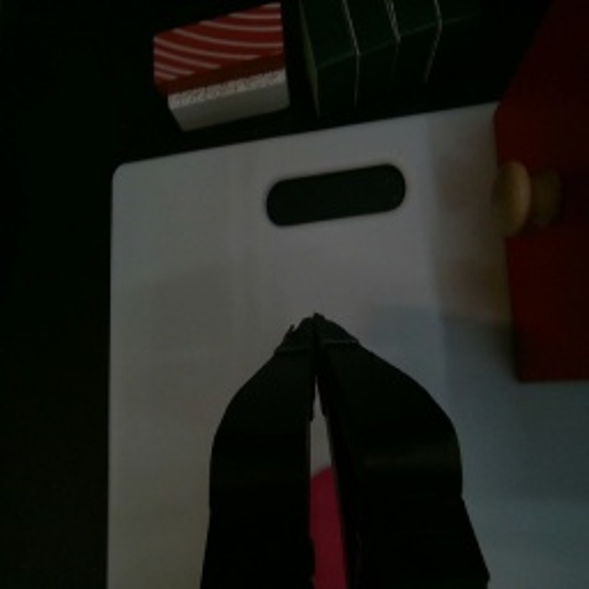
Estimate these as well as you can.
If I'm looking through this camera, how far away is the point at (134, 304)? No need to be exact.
0.22 m.
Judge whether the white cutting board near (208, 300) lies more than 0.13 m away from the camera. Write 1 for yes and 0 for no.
1
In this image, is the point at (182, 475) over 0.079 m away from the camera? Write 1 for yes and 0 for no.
1
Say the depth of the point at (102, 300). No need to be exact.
0.22 m.
